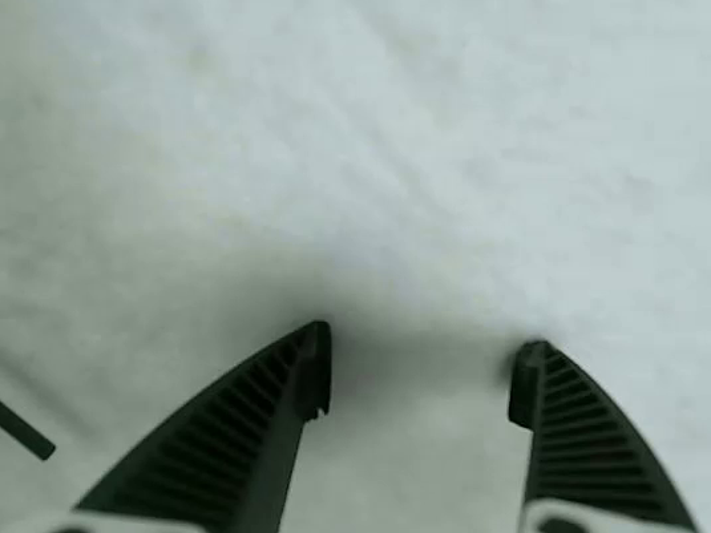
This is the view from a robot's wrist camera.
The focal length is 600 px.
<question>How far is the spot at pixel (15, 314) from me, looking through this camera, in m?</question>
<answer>0.123 m</answer>
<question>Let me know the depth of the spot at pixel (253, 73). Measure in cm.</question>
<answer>9.9 cm</answer>
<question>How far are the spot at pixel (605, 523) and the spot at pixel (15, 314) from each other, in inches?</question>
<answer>4.5 in</answer>
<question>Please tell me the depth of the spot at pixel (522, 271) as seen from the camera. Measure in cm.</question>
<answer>11.5 cm</answer>
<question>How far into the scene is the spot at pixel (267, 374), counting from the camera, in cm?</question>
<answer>10.8 cm</answer>
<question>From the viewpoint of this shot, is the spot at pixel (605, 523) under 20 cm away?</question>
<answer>yes</answer>
